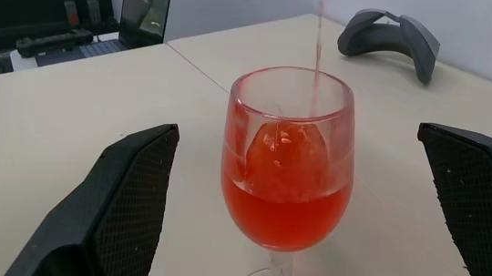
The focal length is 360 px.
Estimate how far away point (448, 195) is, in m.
0.088
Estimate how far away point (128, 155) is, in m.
0.074
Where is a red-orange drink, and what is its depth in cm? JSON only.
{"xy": [284, 199], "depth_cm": 16.0}
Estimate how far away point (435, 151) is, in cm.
9.5
